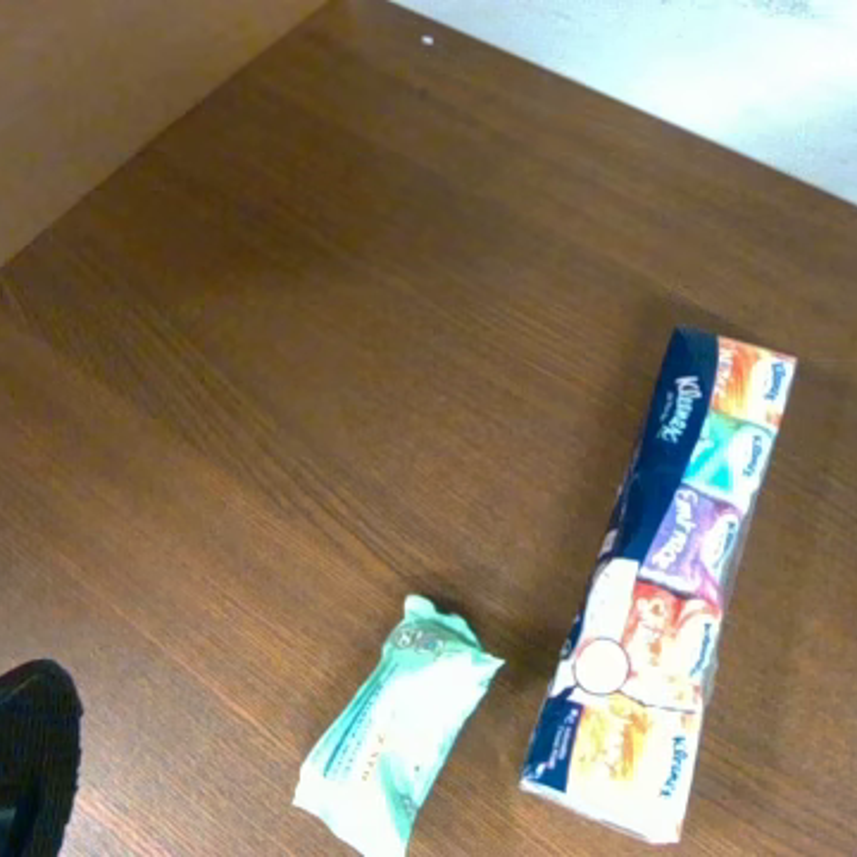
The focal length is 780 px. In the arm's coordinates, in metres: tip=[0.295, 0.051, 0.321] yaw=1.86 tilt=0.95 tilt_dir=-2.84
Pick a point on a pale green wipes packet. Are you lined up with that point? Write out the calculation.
Pale green wipes packet: at (374, 760)
Where the gripper would land, going straight down: (513, 813)
Error right in the image: about -0.067 m
Error up in the image: about 0.021 m
Image right, in the arm's axes = (cos(yaw), sin(yaw)) = (cos(1.86), sin(1.86)) = (-0.285, 0.958)
Image up, in the arm's axes = (-sin(yaw), cos(yaw)) = (-0.958, -0.285)
Move = error right * image right + error up * image up = -0.067 * (-0.285, 0.958) + 0.021 * (-0.958, -0.285) = (-0.001, -0.070) m
New position = tip + move = (0.295, 0.051) + (-0.001, -0.070) = (0.294, -0.019) m
Distance to move = sqrt((-0.001)^2 + (-0.070)^2) = 0.070 m
Lined up (within 0.02 m)? 0.070 >= 0.02, so no
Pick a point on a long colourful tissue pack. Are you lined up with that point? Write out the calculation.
Long colourful tissue pack: at (612, 753)
Where the gripper would land, going straight down: (513, 813)
Error right in the image: about 0.045 m
Error up in the image: about 0.023 m
Image right, in the arm's axes = (cos(yaw), sin(yaw)) = (cos(1.86), sin(1.86)) = (-0.285, 0.958)
Image up, in the arm's axes = (-sin(yaw), cos(yaw)) = (-0.958, -0.285)
Move = error right * image right + error up * image up = 0.045 * (-0.285, 0.958) + 0.023 * (-0.958, -0.285) = (-0.035, 0.037) m
New position = tip + move = (0.295, 0.051) + (-0.035, 0.037) = (0.260, 0.088) m
Distance to move = sqrt((-0.035)^2 + 0.037^2) = 0.051 m
Lined up (within 0.02 m)? 0.051 >= 0.02, so no
